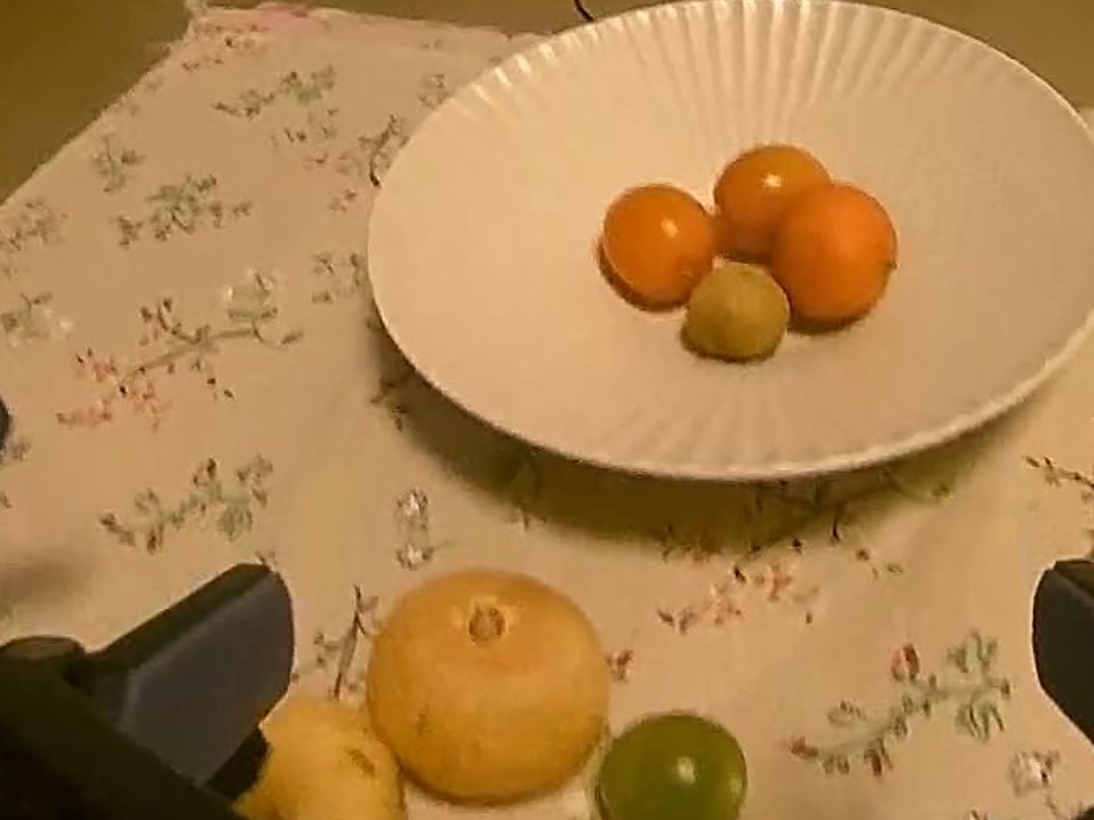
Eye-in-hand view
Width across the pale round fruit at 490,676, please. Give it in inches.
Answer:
2.0
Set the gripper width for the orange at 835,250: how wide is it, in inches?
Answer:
1.4
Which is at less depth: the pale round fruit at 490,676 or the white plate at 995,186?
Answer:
pale round fruit
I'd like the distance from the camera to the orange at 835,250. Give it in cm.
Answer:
32.0
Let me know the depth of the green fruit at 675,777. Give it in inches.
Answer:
8.9
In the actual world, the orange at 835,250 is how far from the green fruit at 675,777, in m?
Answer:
0.150
